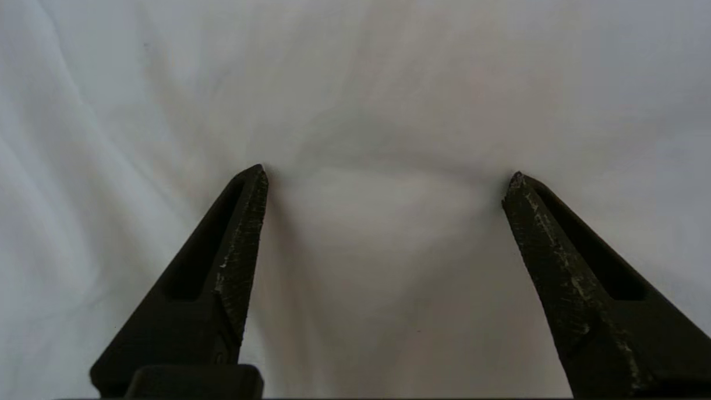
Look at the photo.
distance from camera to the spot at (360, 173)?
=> 12.2 centimeters
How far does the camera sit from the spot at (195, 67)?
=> 11.8 centimeters
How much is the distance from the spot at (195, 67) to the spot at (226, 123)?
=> 1.9 centimeters
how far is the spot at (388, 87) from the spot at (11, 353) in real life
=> 16.6 centimeters
